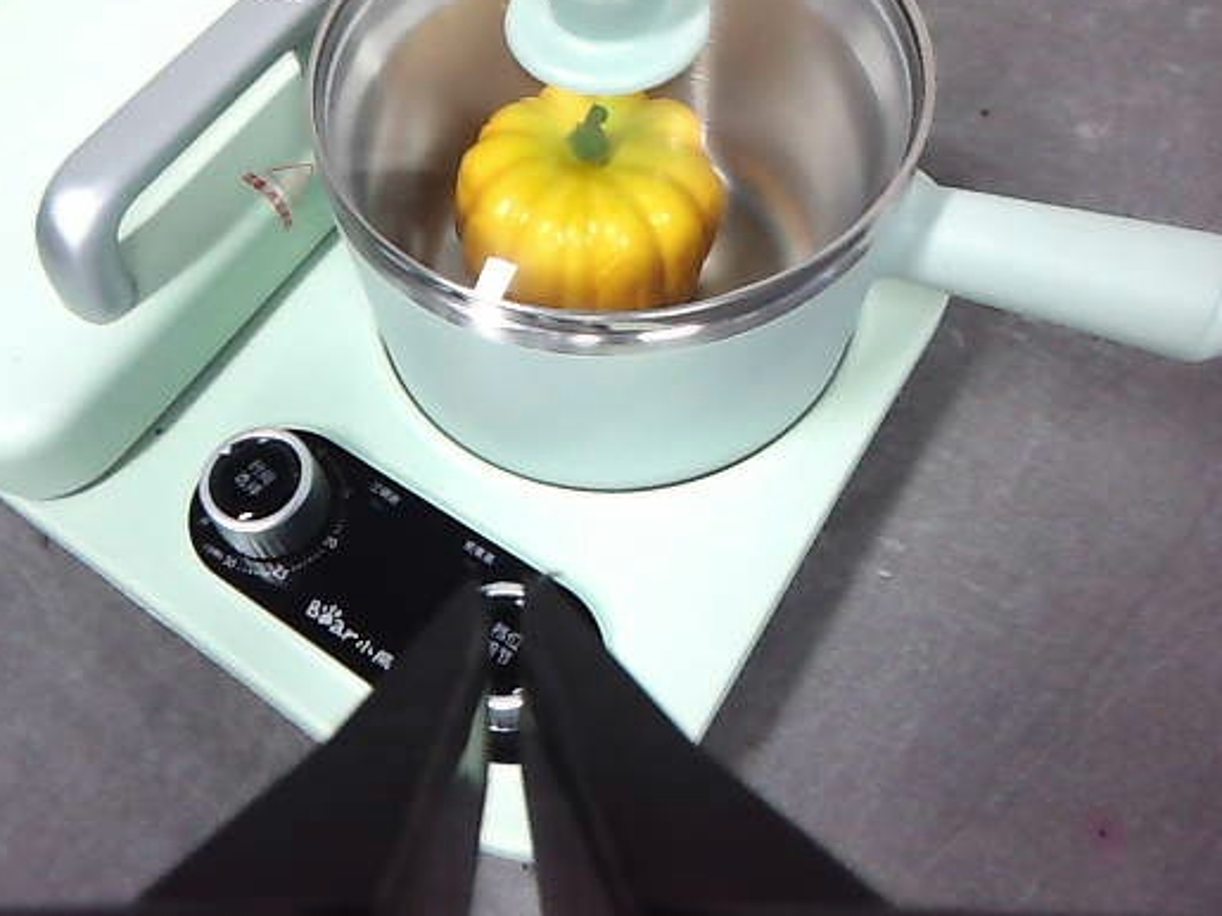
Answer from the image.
(1) The knob at (262, 490) less wide than 50 millimetres? Answer yes or no.
Solution: yes
(2) Next, the distance between the knob at (262, 490) and the green stem at (589, 141).
Solution: ~136 millimetres
